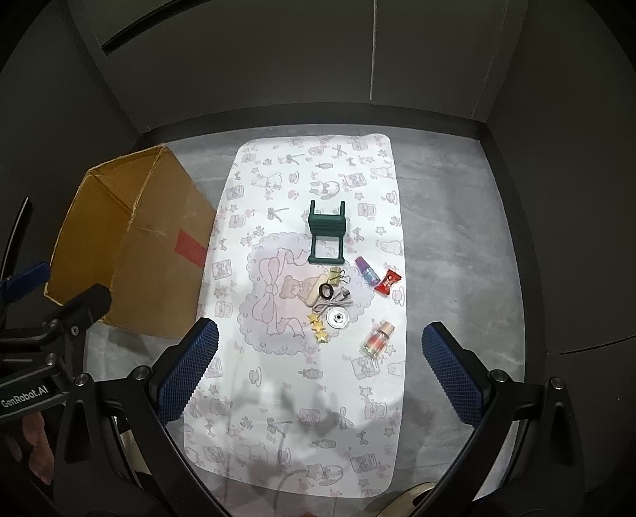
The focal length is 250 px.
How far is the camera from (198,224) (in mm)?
435

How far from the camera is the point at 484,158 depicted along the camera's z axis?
0.514m

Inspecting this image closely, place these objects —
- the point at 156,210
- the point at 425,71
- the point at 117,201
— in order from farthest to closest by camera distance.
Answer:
the point at 117,201, the point at 425,71, the point at 156,210

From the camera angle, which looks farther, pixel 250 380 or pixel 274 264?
pixel 274 264

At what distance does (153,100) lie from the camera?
447mm

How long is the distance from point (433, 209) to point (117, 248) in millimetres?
744

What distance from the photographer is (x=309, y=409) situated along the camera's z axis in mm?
345

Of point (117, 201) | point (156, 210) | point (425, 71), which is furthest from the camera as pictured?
point (117, 201)

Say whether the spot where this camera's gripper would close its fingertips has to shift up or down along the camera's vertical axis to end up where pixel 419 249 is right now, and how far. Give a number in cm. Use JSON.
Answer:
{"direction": "up", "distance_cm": 4.5}

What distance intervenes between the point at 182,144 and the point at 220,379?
2.263 ft

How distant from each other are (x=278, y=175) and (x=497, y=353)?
0.593 metres

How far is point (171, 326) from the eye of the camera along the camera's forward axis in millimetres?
343

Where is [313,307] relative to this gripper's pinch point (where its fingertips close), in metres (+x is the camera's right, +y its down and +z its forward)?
(-0.009, 0.055, 0.279)

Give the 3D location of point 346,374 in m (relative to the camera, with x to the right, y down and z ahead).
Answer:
(0.047, 0.198, 0.363)

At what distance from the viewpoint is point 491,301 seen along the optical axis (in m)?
0.379

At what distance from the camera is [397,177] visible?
0.505 meters

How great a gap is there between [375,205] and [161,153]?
40.7cm

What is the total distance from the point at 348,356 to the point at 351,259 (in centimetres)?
17.1

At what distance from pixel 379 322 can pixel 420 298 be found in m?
0.086

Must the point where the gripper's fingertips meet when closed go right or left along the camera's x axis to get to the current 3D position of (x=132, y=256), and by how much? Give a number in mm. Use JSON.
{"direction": "left", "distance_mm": 249}

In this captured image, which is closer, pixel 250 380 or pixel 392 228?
pixel 250 380

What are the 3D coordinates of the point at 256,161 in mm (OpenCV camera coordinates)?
(-152, -226, 561)

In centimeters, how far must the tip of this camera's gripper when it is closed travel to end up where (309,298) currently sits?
28.7

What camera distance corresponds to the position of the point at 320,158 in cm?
54.3

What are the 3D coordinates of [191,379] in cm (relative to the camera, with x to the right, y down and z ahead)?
(-5.0, 5.0, 7.9)

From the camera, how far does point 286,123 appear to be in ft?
1.990
